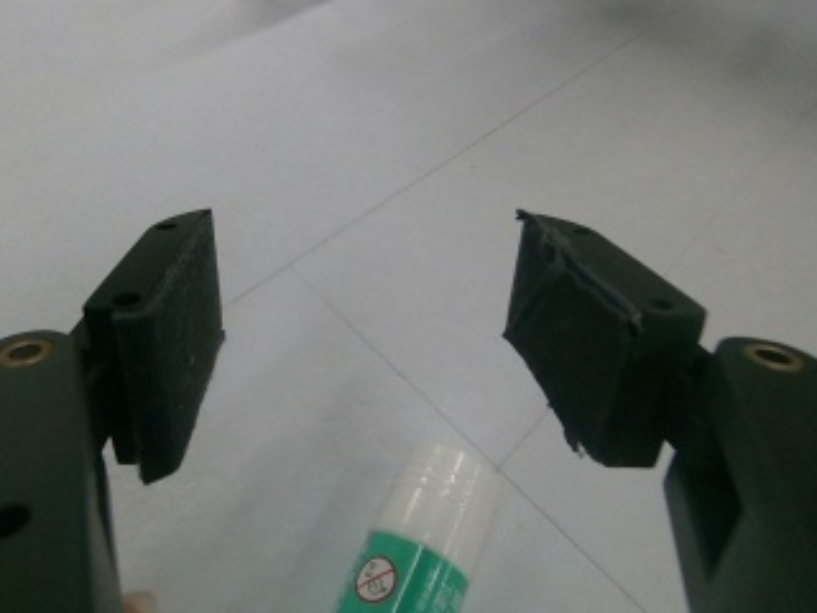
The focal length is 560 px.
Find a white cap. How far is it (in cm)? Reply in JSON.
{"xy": [440, 507], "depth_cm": 12.8}
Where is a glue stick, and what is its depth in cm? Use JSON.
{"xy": [414, 568], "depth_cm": 11.9}
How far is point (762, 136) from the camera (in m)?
0.271
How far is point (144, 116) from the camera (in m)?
0.219
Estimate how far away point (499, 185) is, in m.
0.225
